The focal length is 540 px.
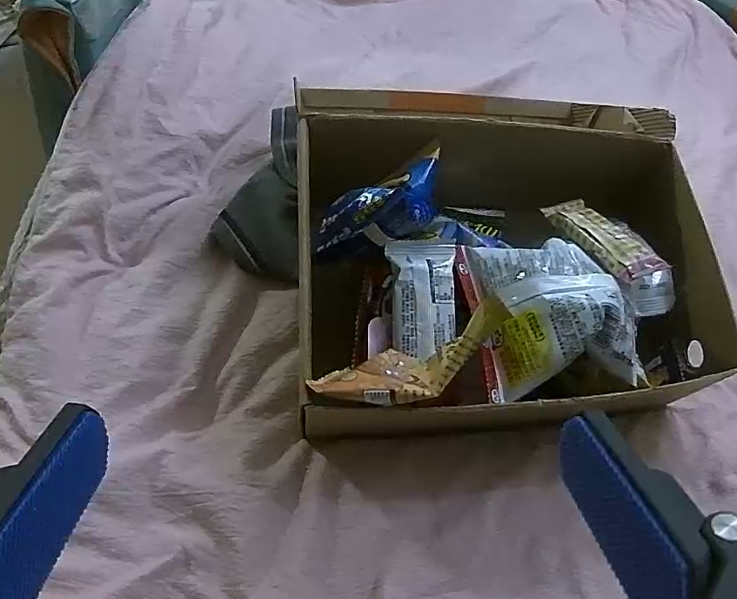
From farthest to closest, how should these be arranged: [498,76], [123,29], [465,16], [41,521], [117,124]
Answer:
1. [465,16]
2. [498,76]
3. [123,29]
4. [117,124]
5. [41,521]

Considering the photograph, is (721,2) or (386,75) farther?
(721,2)

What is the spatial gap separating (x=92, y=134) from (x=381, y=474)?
0.39 meters

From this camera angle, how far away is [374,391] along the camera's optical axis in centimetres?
24.4

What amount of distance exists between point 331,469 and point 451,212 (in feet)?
0.67

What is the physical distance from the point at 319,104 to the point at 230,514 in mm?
374

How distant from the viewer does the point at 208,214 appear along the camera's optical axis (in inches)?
18.04

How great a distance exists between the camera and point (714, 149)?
64.5cm

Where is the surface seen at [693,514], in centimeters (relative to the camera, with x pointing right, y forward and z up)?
(5.4, 7.3, -3.7)

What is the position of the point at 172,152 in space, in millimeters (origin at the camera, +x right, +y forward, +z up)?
(-192, 489, 143)

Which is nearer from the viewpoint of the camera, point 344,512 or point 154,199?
point 344,512

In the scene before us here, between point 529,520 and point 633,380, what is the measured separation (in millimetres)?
101

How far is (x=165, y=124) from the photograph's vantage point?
494 mm

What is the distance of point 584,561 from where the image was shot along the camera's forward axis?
271mm

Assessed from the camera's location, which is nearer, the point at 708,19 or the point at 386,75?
the point at 386,75

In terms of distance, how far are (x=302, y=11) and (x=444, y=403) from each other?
817 millimetres

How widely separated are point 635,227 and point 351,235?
0.26m

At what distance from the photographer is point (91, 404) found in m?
0.32

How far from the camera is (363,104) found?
0.49 m

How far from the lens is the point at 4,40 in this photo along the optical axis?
57.4 cm

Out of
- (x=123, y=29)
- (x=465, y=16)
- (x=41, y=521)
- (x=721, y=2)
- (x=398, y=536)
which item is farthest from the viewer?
(x=721, y=2)

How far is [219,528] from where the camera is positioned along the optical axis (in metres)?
0.27

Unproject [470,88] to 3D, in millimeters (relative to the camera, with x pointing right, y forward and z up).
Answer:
(143, 686, 286)
